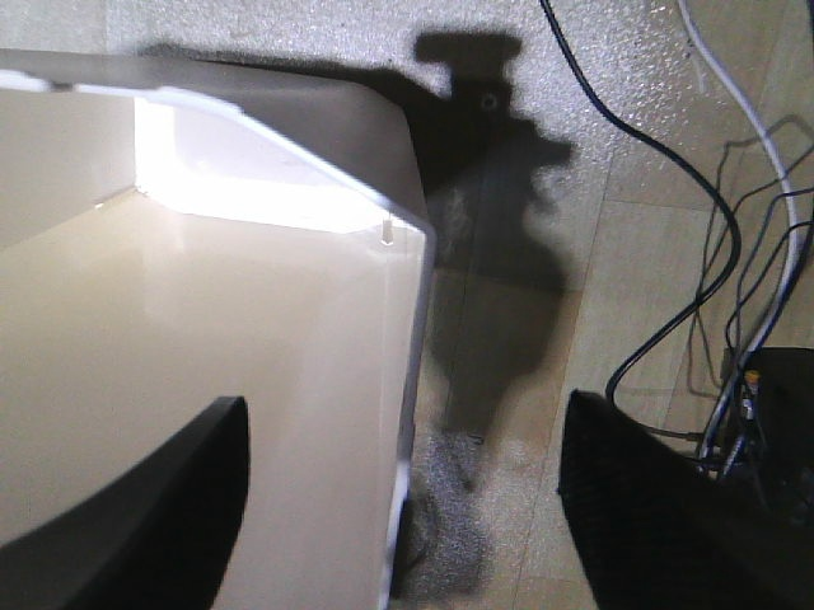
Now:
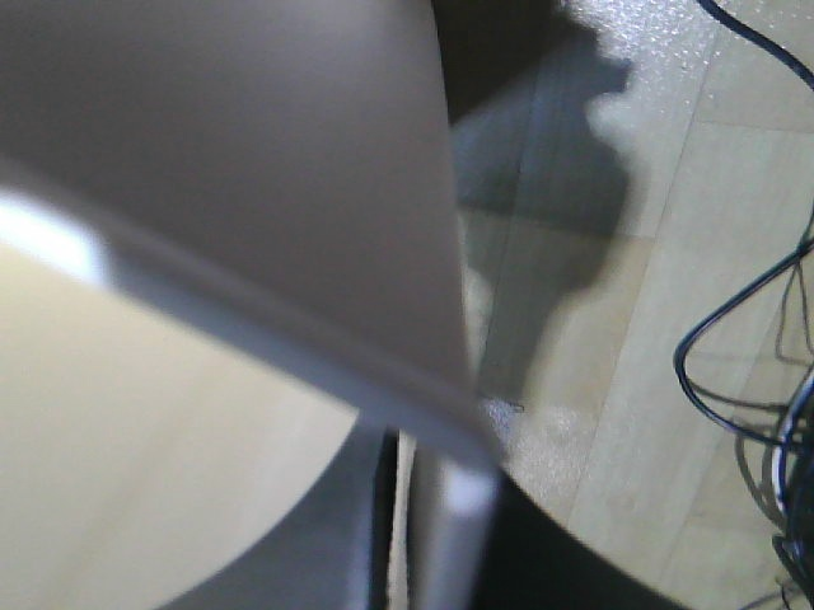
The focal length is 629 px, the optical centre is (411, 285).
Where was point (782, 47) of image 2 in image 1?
[665, 146]
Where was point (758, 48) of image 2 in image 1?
[648, 146]
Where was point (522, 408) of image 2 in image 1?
[481, 441]
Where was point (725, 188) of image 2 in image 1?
[634, 252]
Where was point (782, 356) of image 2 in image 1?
[694, 390]
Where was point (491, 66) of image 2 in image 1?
[448, 157]
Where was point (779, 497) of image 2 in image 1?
hidden
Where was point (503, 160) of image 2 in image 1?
[459, 229]
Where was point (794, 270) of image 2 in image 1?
[694, 317]
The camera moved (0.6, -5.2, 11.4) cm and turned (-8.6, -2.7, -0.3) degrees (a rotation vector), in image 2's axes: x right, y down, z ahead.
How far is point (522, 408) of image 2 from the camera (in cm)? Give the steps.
In image 1: (481, 441)
Lens distortion: small
Corrected for the turn = (481, 441) rotated by (8.6, 2.7, 0.3) degrees = (509, 345)
Disparity in y = 345 - 408 = -63 px
Pixels from centre = 345 - 285 = 60 px
Depth = (focal length * move down - pixels from centre * move ahead) / disparity = (629 * (-5.2) - 60 * 11.4) / (-63) = (-3270.8 - 684) / (-63) = -3954.8 / (-63) = 62.8 cm
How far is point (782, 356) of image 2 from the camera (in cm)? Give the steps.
In image 1: (694, 390)
Lens distortion: small
Corrected for the turn = (694, 390) rotated by (8.6, 2.7, 0.3) degrees = (726, 297)
Disparity in y = 297 - 356 = -59 px
Pixels from centre = 297 - 285 = 12 px
Depth = (focal length * move down - pixels from centre * move ahead) / disparity = (629 * (-5.2) - 12 * 11.4) / (-59) = (-3270.8 - 136.8) / (-59) = -3407.6 / (-59) = 57.8 cm
